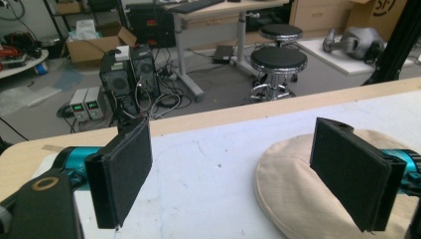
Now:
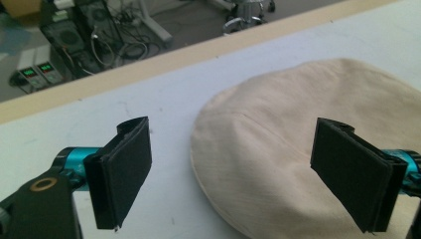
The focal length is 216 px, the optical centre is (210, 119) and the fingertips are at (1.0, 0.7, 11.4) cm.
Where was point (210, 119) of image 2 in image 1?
[273, 160]
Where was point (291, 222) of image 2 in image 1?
[343, 231]
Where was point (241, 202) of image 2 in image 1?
[303, 217]
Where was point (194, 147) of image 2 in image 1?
[260, 179]
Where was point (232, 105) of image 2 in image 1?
[291, 152]
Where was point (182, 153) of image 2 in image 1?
[246, 184]
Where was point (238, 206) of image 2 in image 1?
[300, 220]
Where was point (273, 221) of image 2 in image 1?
[329, 230]
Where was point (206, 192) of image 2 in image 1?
[271, 212]
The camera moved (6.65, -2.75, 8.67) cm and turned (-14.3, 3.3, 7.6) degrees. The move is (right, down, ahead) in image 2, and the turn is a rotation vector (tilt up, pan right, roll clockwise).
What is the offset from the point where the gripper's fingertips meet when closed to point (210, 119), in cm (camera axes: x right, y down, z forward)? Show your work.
Same point in image 1: (273, 160)
Lens distortion: small
Without the rotation = (273, 160) rotated by (14.3, -3.3, -7.6) degrees = (260, 98)
Shift in x = 260 − 210 = 50 px
Pixels from centre = 260 − 210 = 50 px
Depth = (focal length × move right − pixels from centre × move ahead) / shift = (216 × 6.65 − 50 × 8.67) / 50 = (1436.4 − 433.5) / 50 = 1002.9 / 50 = 20.1 cm
Right of the camera = (x − centre x) × depth / focal length = (210 − 210) × 20.1 / 216 = 0.0 cm
Down from the camera = (y − centre y) × depth / focal length = (119 − 119) × 20.1 / 216 = 0.0 cm
Offset = (right, down, depth) − fingertips = (0.0, 0.0, 20.1) − (1.0, 0.7, 11.4) = (-1.0, -0.7, 8.7) cm
Between the fingers? no
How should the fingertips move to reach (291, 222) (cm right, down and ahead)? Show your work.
Same point in image 1: (343, 231)
Lens distortion: small
Without the rotation = (343, 231) rotated by (14.3, -3.3, -7.6) degrees = (326, 152)
Shift in y = 152 − 222 = -70 px
Pixels from centre = 152 − 119 = 33 px
Depth = (focal length × move down − pixels from centre × move ahead) / shift = (216 × (-2.75) − 33 × 8.67) / (-70) = (-594 − 286.11) / (-70) = -880.11 / (-70) = 12.6 cm
Right of the camera = (x − centre x) × depth / focal length = (291 − 210) × 12.6 / 216 = 4.7 cm
Down from the camera = (y − centre y) × depth / focal length = (222 − 119) × 12.6 / 216 = 6.0 cm
Offset = (right, down, depth) − fingertips = (4.7, 6.0, 12.6) − (1.0, 0.7, 11.4) = (3.7, 5.3, 1.2) cm
Between the fingers? no
